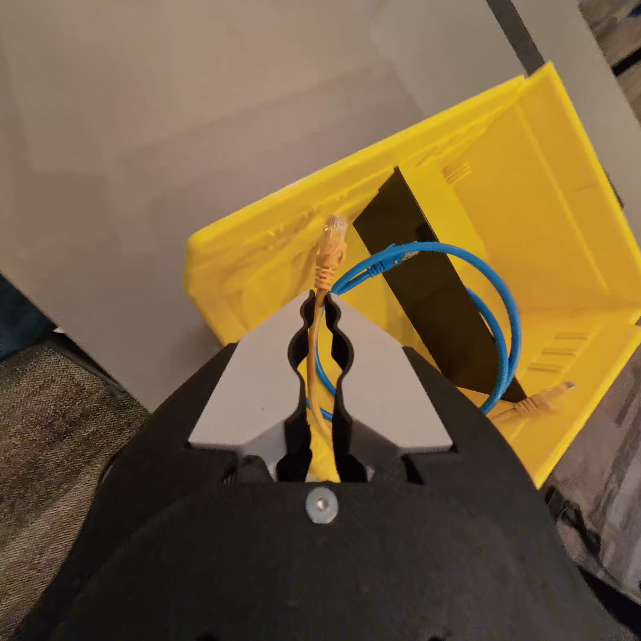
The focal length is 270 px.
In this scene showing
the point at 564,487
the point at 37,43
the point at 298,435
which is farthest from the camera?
the point at 564,487

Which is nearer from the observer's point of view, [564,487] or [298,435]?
[298,435]

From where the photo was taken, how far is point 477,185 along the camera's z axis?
10.15 inches

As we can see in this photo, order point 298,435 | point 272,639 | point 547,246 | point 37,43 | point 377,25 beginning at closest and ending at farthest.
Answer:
1. point 272,639
2. point 298,435
3. point 37,43
4. point 547,246
5. point 377,25

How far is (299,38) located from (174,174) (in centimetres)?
18.1

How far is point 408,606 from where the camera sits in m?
0.039

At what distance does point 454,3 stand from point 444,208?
0.867ft

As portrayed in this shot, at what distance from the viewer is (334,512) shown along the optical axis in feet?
0.162

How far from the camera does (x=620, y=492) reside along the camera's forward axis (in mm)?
1420

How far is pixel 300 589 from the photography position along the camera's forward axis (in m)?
0.040

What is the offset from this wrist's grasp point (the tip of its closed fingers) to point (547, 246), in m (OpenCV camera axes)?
(0.209, -0.053, 0.096)

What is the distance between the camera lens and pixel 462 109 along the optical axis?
16.2 cm

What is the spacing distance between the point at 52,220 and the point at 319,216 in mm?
177

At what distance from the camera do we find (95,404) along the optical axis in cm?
74.3

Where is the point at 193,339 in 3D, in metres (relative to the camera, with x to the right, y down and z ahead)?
(-0.094, 0.014, 0.200)

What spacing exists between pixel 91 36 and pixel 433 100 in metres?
0.309

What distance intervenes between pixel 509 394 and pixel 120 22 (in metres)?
0.403

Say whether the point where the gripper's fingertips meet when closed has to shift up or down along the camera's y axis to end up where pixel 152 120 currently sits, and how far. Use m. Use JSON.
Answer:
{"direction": "up", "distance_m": 0.136}

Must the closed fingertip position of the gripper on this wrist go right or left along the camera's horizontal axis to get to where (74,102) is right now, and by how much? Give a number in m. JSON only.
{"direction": "left", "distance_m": 0.172}

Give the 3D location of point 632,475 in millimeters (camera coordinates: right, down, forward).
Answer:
(1695, 843, 1461)

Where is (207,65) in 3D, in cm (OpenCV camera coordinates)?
(-9.2, -20.8, 21.9)

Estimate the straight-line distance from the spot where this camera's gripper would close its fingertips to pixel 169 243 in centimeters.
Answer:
13.0

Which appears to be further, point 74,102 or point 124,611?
point 74,102

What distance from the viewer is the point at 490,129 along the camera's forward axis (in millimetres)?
225

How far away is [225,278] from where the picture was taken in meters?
0.163

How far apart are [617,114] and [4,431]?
1.412 meters

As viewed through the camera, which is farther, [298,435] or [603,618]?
[298,435]
